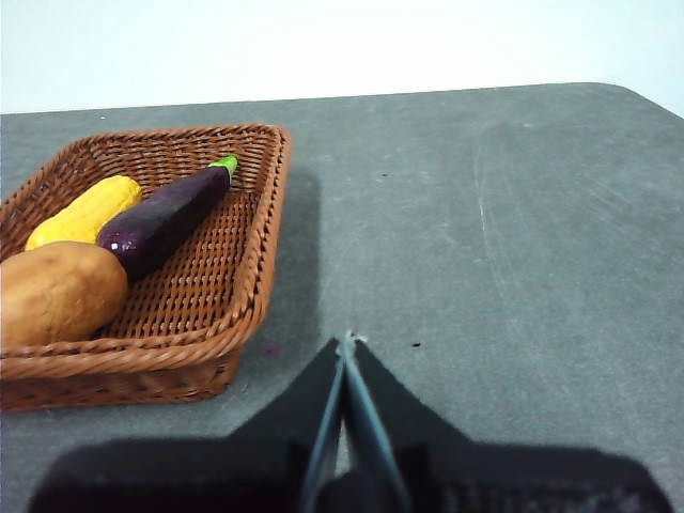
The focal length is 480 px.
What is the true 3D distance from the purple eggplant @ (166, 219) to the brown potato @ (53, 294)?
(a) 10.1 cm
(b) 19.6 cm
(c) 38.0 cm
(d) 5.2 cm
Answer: (a) 10.1 cm
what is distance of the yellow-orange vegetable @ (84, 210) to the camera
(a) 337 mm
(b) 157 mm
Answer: (a) 337 mm
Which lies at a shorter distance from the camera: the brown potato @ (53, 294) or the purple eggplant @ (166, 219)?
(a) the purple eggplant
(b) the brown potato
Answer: (b) the brown potato
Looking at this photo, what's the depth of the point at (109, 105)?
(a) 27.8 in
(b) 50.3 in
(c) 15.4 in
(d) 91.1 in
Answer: (a) 27.8 in
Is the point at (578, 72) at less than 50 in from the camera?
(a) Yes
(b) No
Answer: (a) Yes
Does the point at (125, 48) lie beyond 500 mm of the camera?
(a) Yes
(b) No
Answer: (a) Yes
